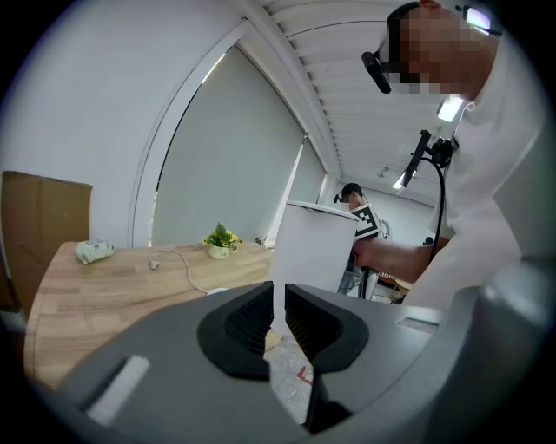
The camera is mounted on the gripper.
- How far is the spot at pixel (x=330, y=195) from where the picture was taken?
a. 6.99 meters
b. 3.77 meters
- b
- Measure the straight-line distance from the spot at pixel (x=241, y=250) to the spot at pixel (x=274, y=151).
a. 2.65 meters
b. 1.29 meters
- b
- What is the depth value of the spot at pixel (x=274, y=151)?
a. 2.75 meters
b. 4.78 meters
c. 1.58 meters
d. 8.31 meters
- c
- Which lies at a shorter distance from the camera: the spot at pixel (x=348, y=168) or the spot at pixel (x=218, y=244)?
a. the spot at pixel (x=218, y=244)
b. the spot at pixel (x=348, y=168)
- a
- How far is the spot at pixel (x=334, y=162) from the spot at pixel (x=330, y=195)?
a. 2.21 meters
b. 1.02 meters
c. 4.82 meters
- b
